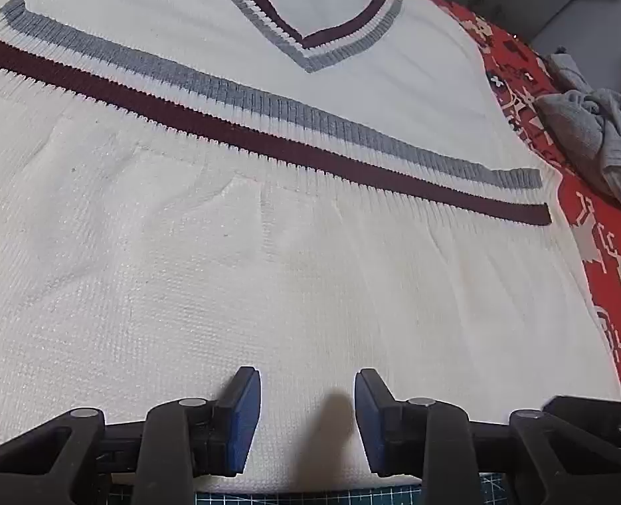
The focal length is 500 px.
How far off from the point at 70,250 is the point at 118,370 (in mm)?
43

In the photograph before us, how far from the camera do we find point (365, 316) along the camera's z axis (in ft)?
0.650

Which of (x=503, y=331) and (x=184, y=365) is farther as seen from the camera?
(x=503, y=331)

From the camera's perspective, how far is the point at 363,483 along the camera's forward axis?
0.164 m

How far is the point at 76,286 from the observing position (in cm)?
14.7

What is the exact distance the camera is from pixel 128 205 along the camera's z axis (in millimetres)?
170

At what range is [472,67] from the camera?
1.243ft

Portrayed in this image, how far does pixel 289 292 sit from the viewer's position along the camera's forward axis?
0.612 ft

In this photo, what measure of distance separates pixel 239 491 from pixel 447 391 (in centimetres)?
10.1

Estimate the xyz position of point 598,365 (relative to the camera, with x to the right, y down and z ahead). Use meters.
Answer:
(0.183, 0.070, 0.269)

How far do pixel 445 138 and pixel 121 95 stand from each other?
0.195 m

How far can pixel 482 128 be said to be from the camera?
332mm

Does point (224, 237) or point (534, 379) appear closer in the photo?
point (224, 237)

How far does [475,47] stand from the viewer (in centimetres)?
40.5

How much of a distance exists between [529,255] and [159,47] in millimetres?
235

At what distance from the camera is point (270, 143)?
220mm

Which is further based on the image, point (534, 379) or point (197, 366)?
point (534, 379)

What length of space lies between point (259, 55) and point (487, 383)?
0.663ft

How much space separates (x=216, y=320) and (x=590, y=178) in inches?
15.33

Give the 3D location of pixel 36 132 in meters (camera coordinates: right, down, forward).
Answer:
(-0.104, -0.046, 0.164)

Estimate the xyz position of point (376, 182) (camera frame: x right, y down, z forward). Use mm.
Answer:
(33, -35, 242)

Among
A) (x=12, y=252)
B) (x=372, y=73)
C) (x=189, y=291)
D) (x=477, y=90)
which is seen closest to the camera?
(x=12, y=252)

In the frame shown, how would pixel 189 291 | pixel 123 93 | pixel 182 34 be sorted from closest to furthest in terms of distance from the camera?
1. pixel 189 291
2. pixel 123 93
3. pixel 182 34
